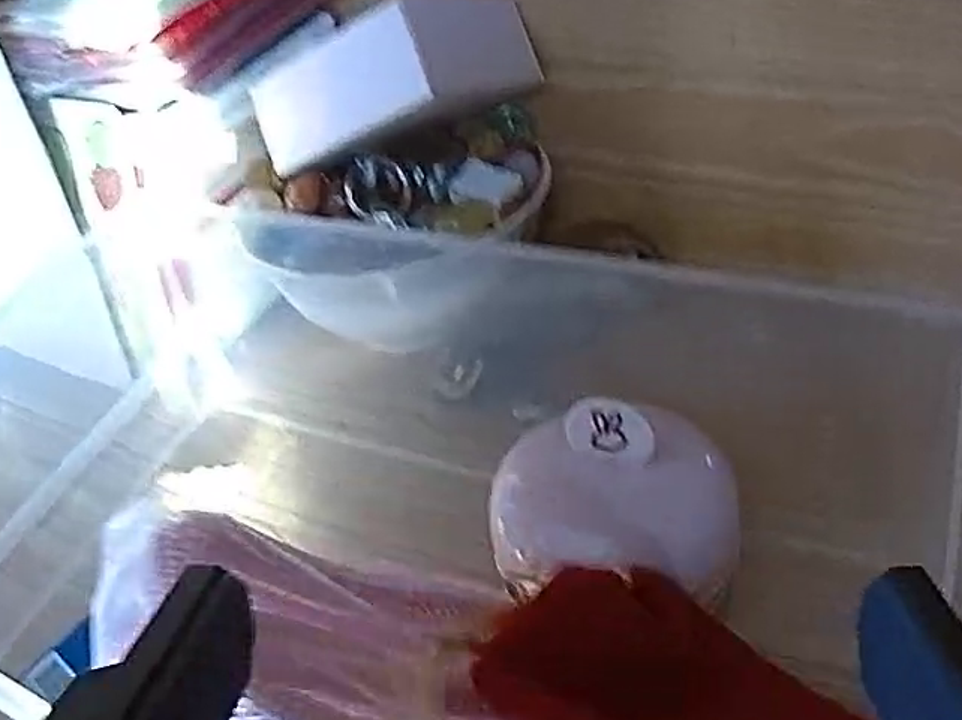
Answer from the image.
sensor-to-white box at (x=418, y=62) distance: 26.1 cm.
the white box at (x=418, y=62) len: 9.7 cm.
